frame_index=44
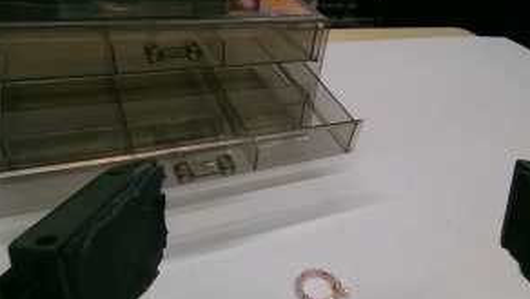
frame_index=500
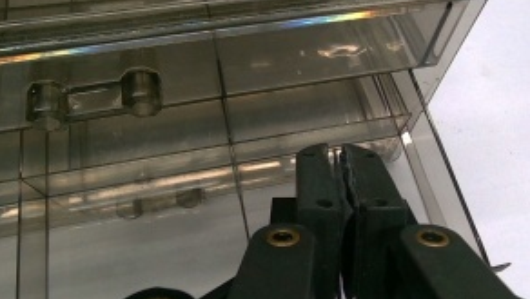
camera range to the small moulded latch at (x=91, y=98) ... 12 cm
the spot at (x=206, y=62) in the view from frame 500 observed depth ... 12 cm
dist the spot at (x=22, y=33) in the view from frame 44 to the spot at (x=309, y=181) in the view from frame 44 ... 20 cm
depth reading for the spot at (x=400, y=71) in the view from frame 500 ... 15 cm
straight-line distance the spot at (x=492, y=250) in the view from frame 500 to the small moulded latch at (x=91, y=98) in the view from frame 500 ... 18 cm
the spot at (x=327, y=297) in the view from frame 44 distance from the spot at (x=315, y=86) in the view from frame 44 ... 16 cm
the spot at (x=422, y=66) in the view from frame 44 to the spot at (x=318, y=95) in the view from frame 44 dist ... 27 cm
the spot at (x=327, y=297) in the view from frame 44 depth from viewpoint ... 22 cm
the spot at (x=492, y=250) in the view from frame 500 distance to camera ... 17 cm
